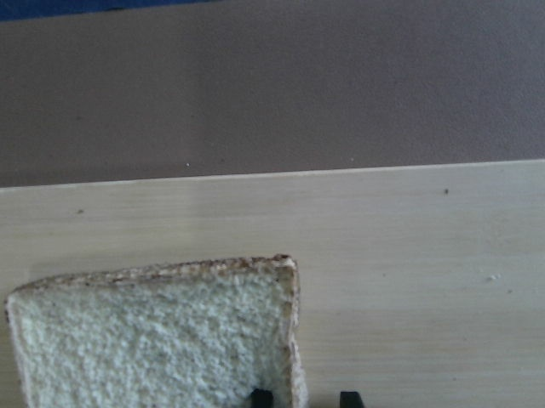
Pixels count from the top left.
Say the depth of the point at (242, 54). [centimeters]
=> 16.6cm.
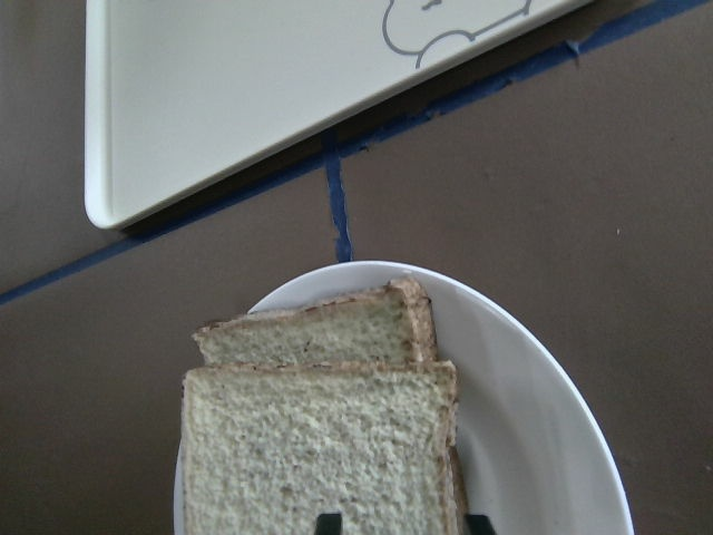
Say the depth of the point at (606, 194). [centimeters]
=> 20.7cm.
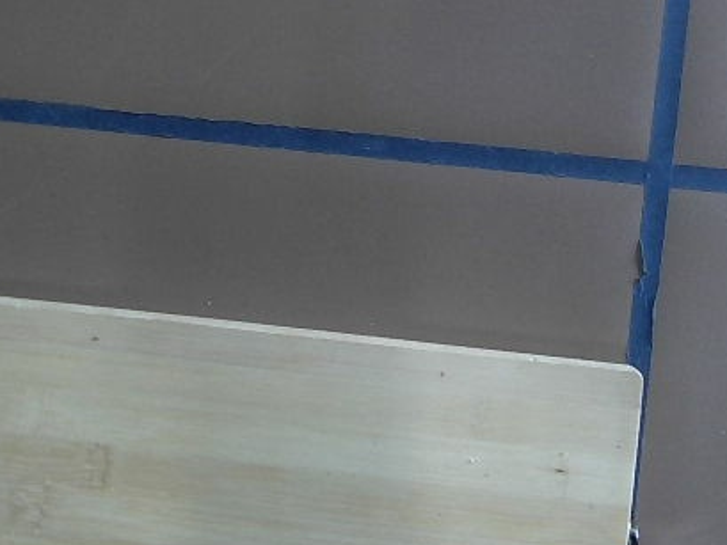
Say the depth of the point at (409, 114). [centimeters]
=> 34.8cm.
